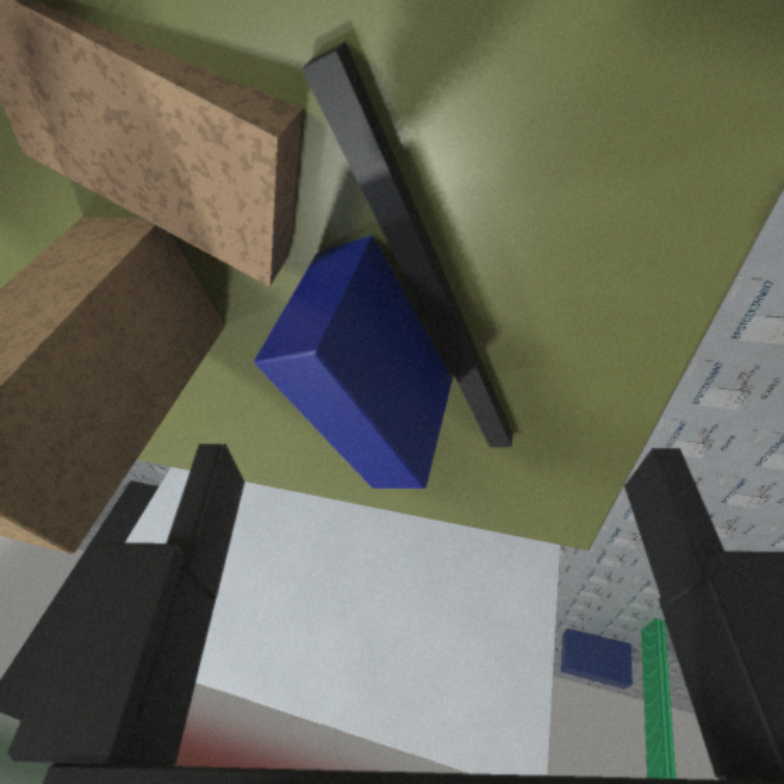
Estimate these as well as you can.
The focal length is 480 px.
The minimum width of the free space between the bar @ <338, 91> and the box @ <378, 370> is 0.5 centimeters.
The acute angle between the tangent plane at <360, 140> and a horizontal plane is 0°.
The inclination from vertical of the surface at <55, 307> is 0°.
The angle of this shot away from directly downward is 54°.
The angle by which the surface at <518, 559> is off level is 90°.
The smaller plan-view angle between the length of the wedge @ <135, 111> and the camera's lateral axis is 15°.
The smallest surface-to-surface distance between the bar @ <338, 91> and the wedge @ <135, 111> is 1.0 centimeters.
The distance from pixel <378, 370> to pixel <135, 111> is 10.7 centimeters.
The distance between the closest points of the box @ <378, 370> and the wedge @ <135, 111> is 1.1 centimeters.
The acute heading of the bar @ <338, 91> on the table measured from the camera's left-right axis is 65°.
